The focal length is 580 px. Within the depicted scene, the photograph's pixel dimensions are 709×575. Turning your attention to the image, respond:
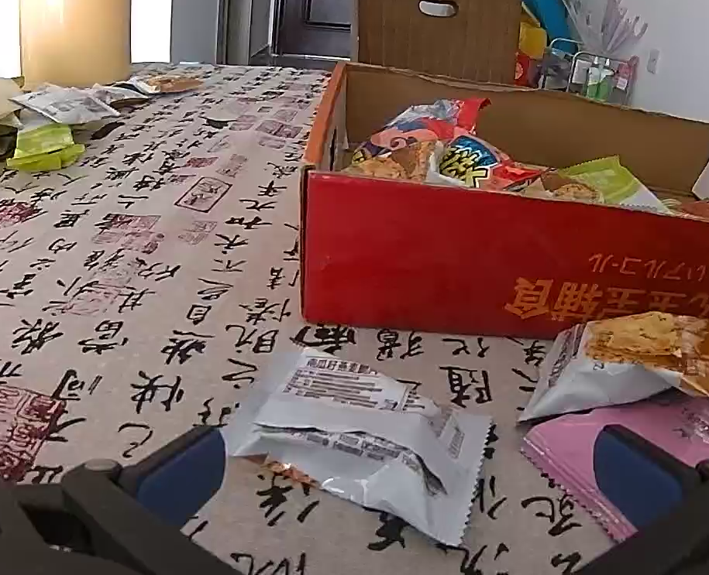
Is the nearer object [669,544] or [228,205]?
[669,544]

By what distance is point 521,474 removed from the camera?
7.16 inches

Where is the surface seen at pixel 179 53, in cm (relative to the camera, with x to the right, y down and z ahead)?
(-89.7, -116.6, 265.2)

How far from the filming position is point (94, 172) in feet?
1.22

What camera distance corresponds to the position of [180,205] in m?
0.33

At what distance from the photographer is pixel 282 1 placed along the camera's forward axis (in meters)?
4.22

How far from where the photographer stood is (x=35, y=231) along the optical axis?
11.70 inches

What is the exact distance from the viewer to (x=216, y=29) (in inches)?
125.82

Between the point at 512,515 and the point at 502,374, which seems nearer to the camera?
the point at 512,515

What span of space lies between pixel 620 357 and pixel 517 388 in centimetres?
4.9

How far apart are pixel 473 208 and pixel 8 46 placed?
318.1cm

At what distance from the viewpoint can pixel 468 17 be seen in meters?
1.14

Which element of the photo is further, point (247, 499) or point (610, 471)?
point (247, 499)

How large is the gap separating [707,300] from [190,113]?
1.450ft

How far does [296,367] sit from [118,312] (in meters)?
0.09

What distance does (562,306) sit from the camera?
23.5 cm

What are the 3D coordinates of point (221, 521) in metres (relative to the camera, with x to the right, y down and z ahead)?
(-0.041, 0.069, 0.159)
